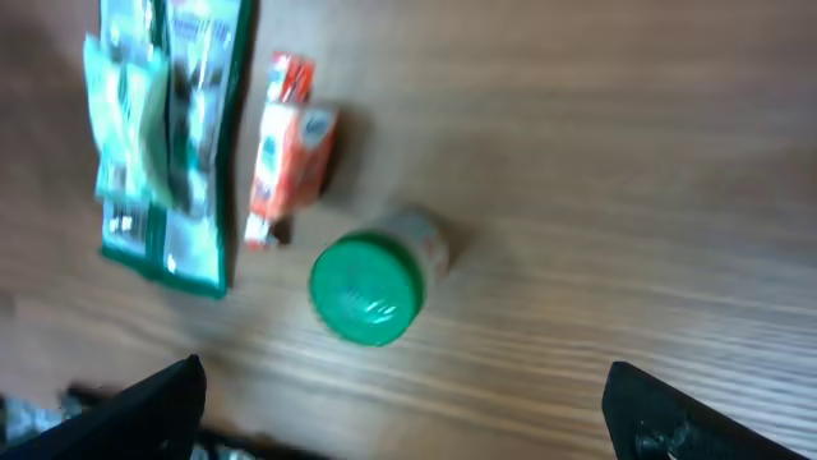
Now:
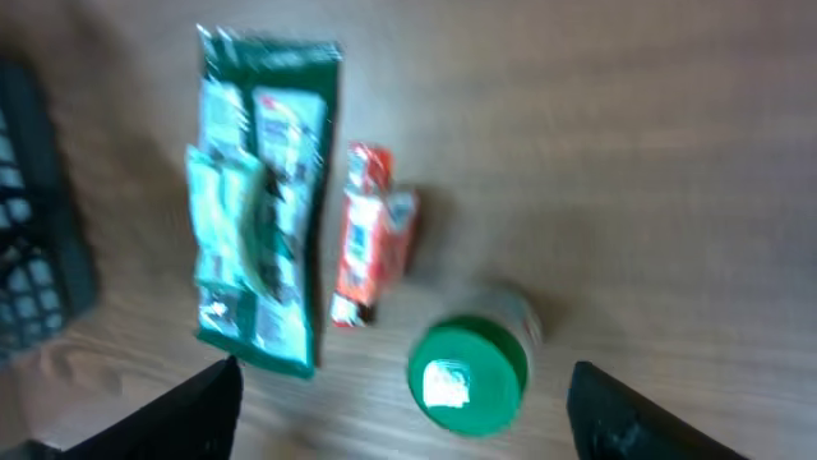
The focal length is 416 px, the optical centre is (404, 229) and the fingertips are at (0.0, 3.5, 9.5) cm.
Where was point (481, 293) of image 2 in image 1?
[390, 215]
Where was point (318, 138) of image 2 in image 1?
[236, 42]
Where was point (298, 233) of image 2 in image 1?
[210, 144]
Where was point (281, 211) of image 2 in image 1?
[193, 120]
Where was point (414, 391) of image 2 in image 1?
[313, 302]
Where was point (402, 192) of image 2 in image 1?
[322, 107]
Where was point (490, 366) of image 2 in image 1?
[386, 279]
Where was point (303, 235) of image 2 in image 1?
[216, 147]
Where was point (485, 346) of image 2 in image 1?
[382, 260]
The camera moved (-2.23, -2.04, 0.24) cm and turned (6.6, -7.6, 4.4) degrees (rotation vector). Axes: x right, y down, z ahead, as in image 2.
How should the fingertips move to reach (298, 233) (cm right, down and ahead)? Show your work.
In image 1: (210, 144)
Lens distortion: small
With the camera's turn undone = (210, 144) rotated by (-6.6, 7.6, -4.4) degrees = (272, 208)
Parallax in x = 272 - 298 = -26 px
Pixels from centre = 272 - 404 = -132 px
Depth = (focal length · move right - pixels from centre · move ahead) / parallax = (416 · (-2.23) - (-132) · 0.24) / (-26) = (-927.68 - (-31.68)) / (-26) = -896 / (-26) = 34.5 cm
Right of the camera = (x - centre x) · depth / focal length = (298 - 404) · 34.5 / 416 = -8.8 cm
Down from the camera = (y - centre y) · depth / focal length = (233 - 229) · 34.5 / 416 = 0.3 cm
From the fingertips = (right, down, depth) - fingertips = (-8.8, 0.3, 34.5) - (0.0, 3.5, 9.5) = (-8.8, -3.2, 25.0) cm
Between the fingers? no
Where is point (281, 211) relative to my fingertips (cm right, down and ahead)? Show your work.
In image 1: (193, 120)
Lens distortion: small, but the point shifts too little to triangulate reliably
Depth by eye ≈ 33.8 cm
Right of the camera = (x - centre x) · depth / focal length = (281 - 404) · 33.8 / 416 = -10.0 cm
Down from the camera = (y - centre y) · depth / focal length = (211 - 229) · 33.8 / 416 = -1.5 cm
From the fingertips = (right, down, depth) - fingertips = (-10.0, -1.5, 33.8) - (0.0, 3.5, 9.5) = (-10.0, -5.0, 24.3) cm
Between the fingers? no
